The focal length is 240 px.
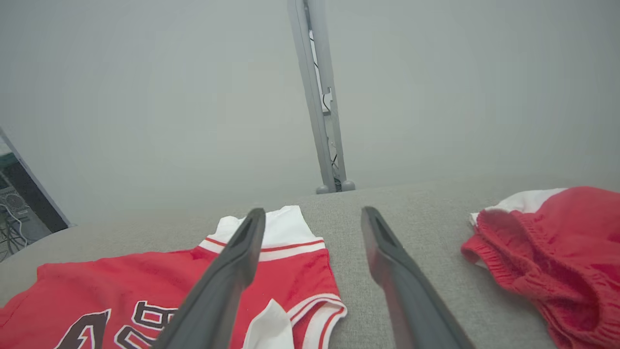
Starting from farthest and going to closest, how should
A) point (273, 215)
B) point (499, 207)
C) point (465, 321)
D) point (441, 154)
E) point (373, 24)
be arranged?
1. point (441, 154)
2. point (373, 24)
3. point (273, 215)
4. point (499, 207)
5. point (465, 321)

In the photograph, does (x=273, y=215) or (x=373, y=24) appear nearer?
(x=273, y=215)

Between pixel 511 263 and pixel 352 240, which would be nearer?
pixel 511 263

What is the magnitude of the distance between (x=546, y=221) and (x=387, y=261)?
220 millimetres

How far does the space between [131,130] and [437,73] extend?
0.83 metres

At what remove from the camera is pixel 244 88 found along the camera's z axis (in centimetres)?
61.0

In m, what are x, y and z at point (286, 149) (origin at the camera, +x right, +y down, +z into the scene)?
(-0.063, -0.126, 0.673)

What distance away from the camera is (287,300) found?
213mm

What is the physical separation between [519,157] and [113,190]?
47.92 inches

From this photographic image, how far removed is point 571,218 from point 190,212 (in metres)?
0.53

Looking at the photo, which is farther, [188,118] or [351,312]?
[188,118]

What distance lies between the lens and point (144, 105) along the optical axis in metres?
0.65

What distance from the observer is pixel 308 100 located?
611 millimetres

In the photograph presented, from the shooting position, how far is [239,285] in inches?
3.12

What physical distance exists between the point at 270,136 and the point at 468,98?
50.3 centimetres

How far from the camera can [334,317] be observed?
0.19 metres

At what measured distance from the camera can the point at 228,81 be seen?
0.61 m

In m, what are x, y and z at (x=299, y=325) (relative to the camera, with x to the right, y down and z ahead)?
(-0.008, 0.105, 0.189)

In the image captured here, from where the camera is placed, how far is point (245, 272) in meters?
0.08

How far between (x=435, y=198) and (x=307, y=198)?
0.19 metres

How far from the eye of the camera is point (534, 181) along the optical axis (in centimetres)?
31.6

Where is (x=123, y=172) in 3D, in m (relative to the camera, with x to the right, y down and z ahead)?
(-0.593, -0.069, 0.752)

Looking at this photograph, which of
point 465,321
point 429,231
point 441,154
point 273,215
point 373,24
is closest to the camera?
point 465,321
